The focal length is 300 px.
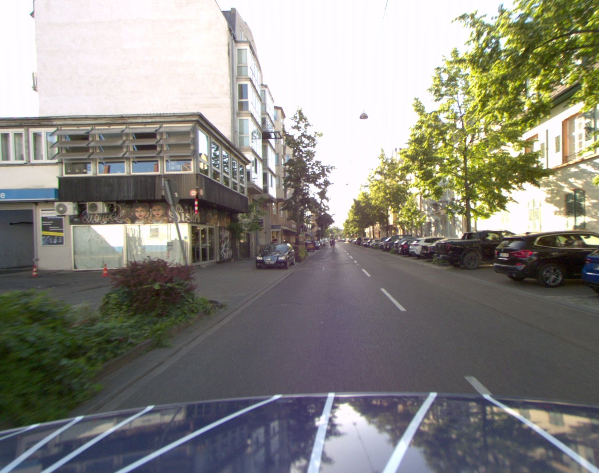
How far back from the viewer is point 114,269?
15853mm

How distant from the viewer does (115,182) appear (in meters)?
14.8

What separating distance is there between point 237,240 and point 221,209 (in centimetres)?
399

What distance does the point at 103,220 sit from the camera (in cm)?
1576

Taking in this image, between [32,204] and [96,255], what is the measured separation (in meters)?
3.66

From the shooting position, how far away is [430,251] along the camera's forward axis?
1818cm

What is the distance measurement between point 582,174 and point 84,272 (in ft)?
81.7

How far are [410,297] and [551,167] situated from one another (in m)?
14.6

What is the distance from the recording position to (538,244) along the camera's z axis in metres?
8.14

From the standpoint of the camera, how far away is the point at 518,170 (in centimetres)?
1451

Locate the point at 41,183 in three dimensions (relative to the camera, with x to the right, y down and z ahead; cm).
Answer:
(-1165, -242, 1531)

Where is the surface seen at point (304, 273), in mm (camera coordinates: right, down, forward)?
(359, 1879, 15189)

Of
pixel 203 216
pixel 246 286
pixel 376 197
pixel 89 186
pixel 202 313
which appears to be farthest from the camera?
pixel 376 197

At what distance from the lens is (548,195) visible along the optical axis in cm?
1599

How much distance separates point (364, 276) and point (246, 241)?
15.5 metres

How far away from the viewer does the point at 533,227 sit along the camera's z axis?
57.0 ft

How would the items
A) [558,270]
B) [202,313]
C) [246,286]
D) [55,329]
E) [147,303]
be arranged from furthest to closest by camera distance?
[246,286] > [558,270] > [202,313] > [147,303] > [55,329]

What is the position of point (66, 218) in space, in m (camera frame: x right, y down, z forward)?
(-10.89, -0.82, 15.69)

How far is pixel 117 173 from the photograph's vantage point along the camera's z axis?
49.7 ft

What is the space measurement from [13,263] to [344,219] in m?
64.6

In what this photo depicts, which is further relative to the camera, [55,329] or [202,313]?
[202,313]

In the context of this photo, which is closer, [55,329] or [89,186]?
[55,329]

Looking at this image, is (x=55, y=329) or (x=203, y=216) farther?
(x=203, y=216)
